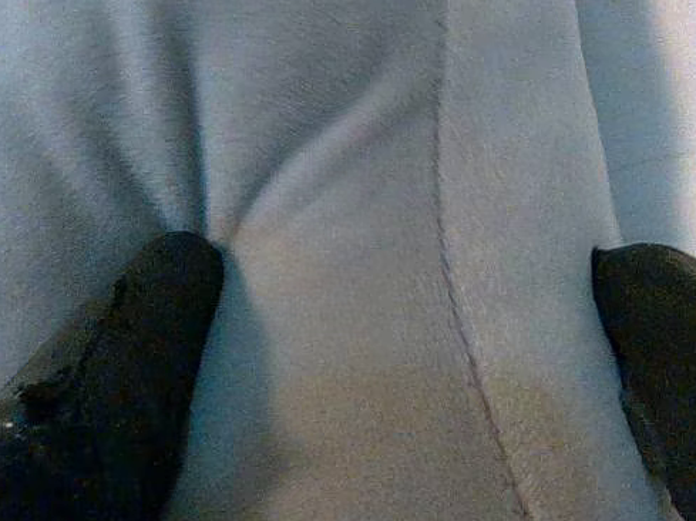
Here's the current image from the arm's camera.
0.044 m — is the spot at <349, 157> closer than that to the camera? no
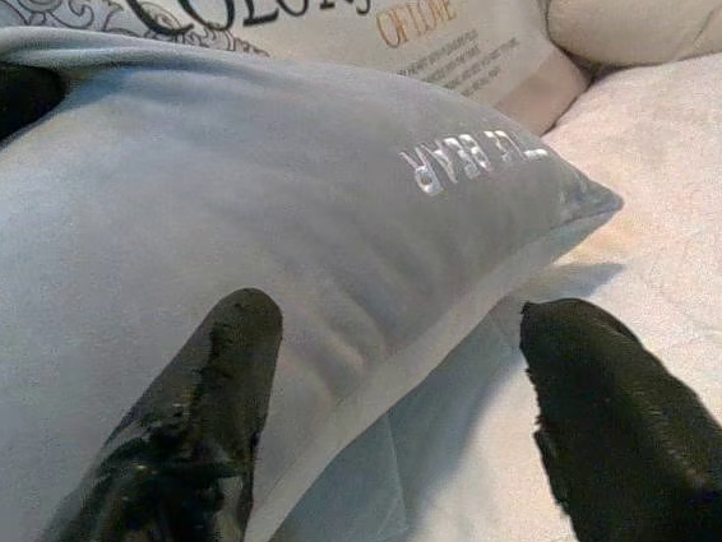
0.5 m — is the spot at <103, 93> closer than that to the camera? yes
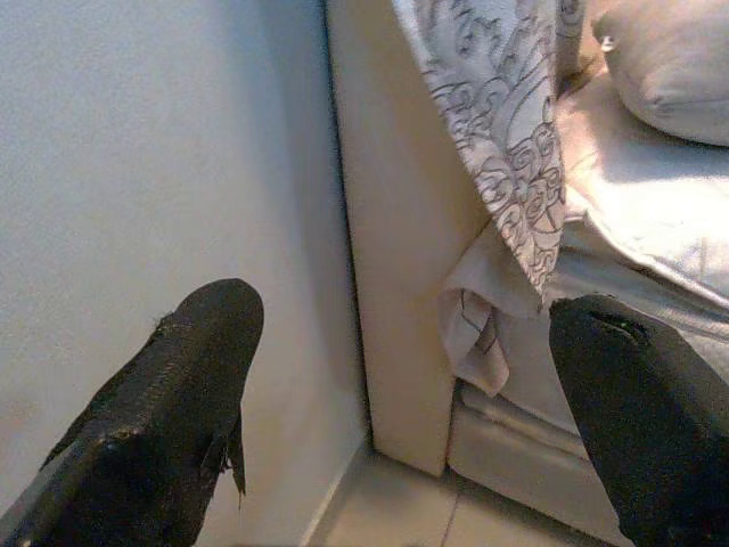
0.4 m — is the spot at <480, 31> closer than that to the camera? yes
